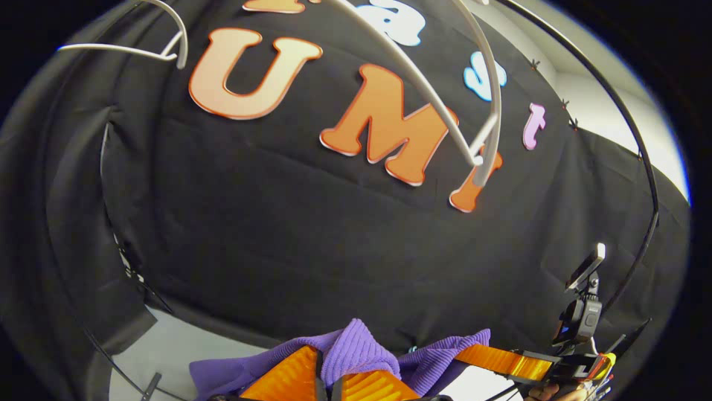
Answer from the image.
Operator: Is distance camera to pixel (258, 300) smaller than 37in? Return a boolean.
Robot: true
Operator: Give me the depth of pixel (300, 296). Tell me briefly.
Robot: I'd say 30.1in.
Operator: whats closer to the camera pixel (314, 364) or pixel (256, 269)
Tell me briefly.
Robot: Pixel (314, 364), it seems.
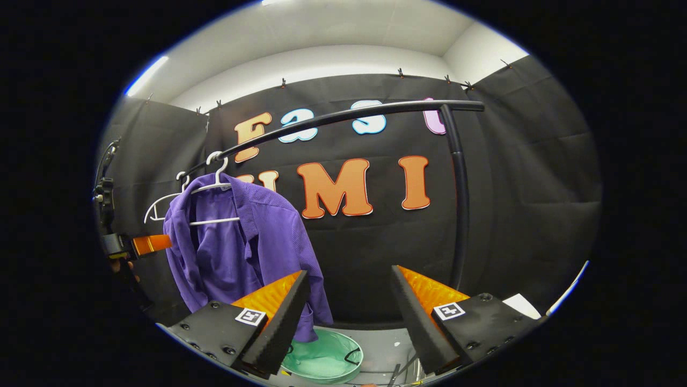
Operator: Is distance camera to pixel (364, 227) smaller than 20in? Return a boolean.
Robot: false
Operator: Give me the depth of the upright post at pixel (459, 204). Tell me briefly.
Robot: I'd say 7.3in.
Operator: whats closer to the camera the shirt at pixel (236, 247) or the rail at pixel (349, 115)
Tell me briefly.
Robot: The rail, it seems.
